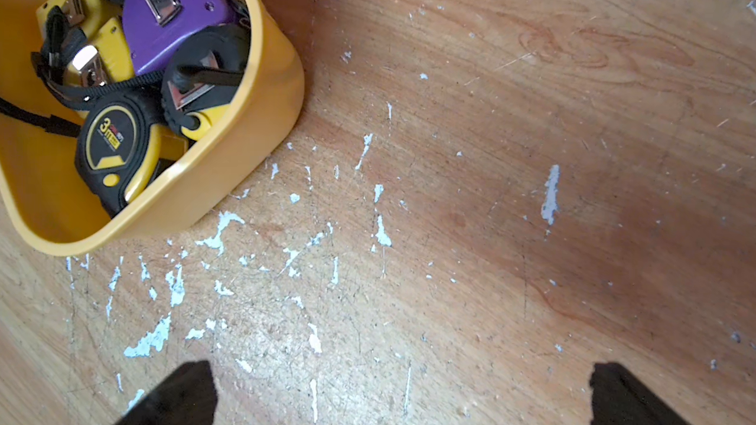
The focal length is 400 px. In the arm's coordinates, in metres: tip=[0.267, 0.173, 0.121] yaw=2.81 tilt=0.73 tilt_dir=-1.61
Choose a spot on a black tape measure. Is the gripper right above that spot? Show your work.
Black tape measure: pixel (126, 141)
Going straight down, the gripper lands at: (463, 321)
Offset right in the picture: about -0.178 m
Offset up in the picture: about 0.084 m
Picture right, in the arm's axes = (cos(yaw), sin(yaw)) = (cos(2.81), sin(2.81)) = (-0.946, 0.326)
Picture up, in the arm's axes = (-sin(yaw), cos(yaw)) = (-0.326, -0.946)
Move = offset right * picture right + offset up * picture up = -0.178 * (-0.946, 0.326) + 0.084 * (-0.326, -0.946) = (0.141, -0.137) m
New position = tip + move = (0.267, 0.173) + (0.141, -0.137) = (0.408, 0.036) m
Distance to move = sqrt(0.141^2 + (-0.137)^2) = 0.197 m
Lined up (within 0.02 m)? 0.197 >= 0.02, so no
